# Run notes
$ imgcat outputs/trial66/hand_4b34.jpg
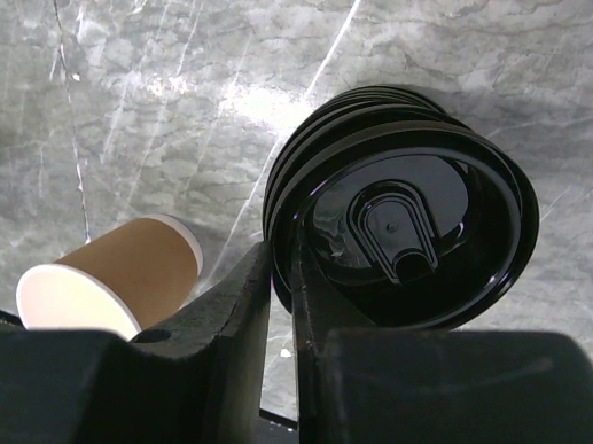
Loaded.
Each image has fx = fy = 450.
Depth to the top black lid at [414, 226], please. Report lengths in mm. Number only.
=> 160
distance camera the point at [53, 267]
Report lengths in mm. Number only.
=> 242
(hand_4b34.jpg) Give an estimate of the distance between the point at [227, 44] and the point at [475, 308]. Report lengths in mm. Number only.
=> 186
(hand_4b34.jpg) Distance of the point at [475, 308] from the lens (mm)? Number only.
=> 162
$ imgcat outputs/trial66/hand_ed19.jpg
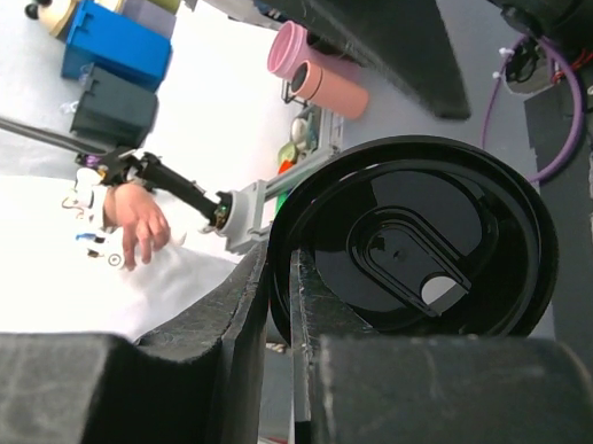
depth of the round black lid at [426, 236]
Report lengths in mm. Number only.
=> 152
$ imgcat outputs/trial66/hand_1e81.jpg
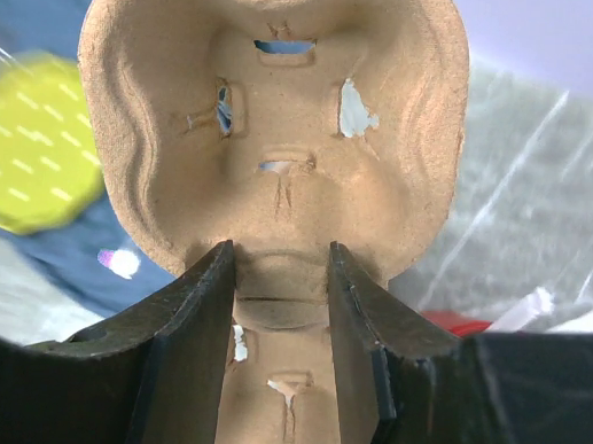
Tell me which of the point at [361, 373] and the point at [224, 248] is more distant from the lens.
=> point at [224, 248]
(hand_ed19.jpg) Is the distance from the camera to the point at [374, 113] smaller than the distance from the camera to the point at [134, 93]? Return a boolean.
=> true
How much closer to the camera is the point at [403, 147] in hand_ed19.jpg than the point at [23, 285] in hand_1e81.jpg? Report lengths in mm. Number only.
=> 349
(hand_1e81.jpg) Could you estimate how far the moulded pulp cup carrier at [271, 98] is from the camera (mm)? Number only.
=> 155
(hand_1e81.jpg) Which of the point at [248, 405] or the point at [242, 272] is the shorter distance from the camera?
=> point at [242, 272]
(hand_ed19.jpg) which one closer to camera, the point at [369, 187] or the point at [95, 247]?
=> point at [369, 187]
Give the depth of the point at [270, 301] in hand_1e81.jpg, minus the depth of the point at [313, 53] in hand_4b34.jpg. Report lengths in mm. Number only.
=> -79
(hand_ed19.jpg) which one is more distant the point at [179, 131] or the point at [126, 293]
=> point at [179, 131]
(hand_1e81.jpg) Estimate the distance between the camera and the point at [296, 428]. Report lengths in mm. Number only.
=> 174
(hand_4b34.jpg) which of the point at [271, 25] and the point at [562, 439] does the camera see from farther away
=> point at [271, 25]
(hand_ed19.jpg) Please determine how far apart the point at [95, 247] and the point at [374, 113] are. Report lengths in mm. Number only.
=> 555
